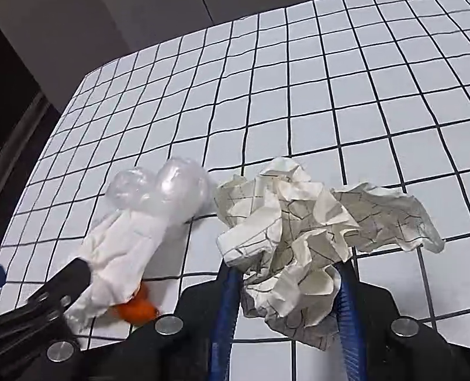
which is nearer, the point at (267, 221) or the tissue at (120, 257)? the point at (267, 221)
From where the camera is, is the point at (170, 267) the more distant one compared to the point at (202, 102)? no
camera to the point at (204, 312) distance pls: about 8.8 centimetres
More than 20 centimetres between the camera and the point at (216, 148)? yes
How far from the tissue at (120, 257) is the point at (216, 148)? about 13.2 centimetres
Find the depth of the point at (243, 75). about 37.5 centimetres
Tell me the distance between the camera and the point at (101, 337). about 23.7 centimetres
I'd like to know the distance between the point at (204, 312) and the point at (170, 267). about 17.2 centimetres
